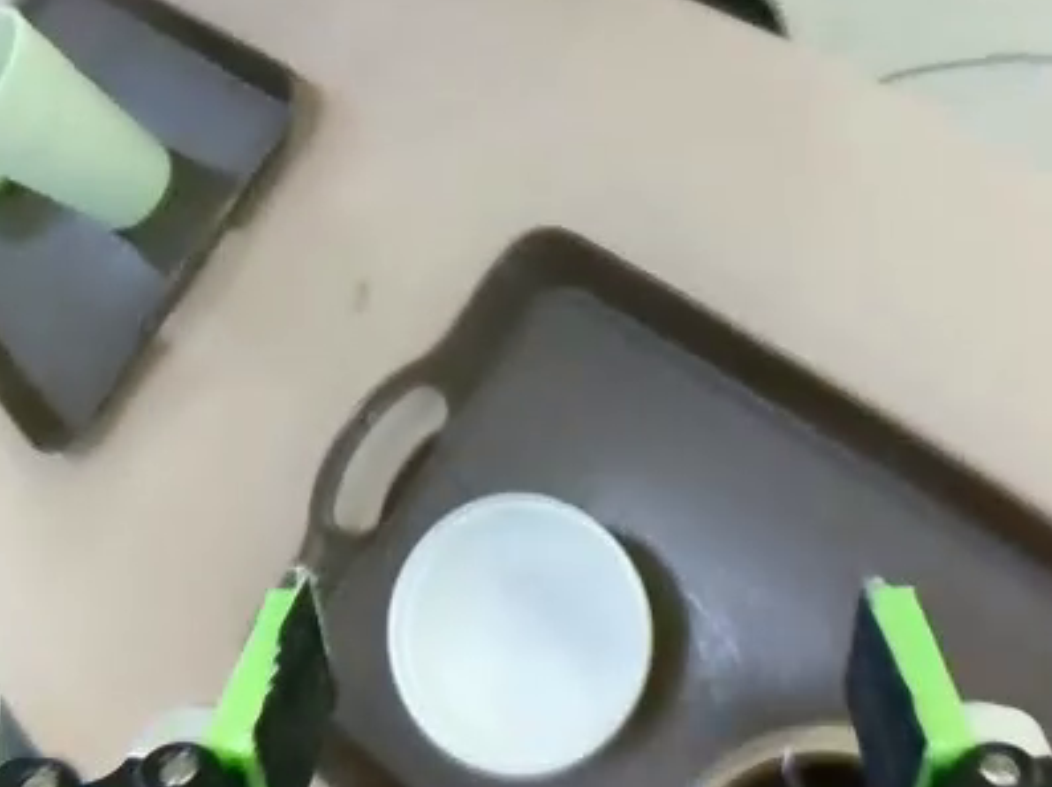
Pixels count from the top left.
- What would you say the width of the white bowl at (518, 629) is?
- The white bowl at (518, 629) has a width of 0.115 m.
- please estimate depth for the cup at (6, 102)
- Relative to the camera, the cup at (6, 102) sits at a depth of 0.442 m.
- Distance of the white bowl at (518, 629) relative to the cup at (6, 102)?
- The distance from the cup at (6, 102) to the white bowl at (518, 629) is 0.379 m.
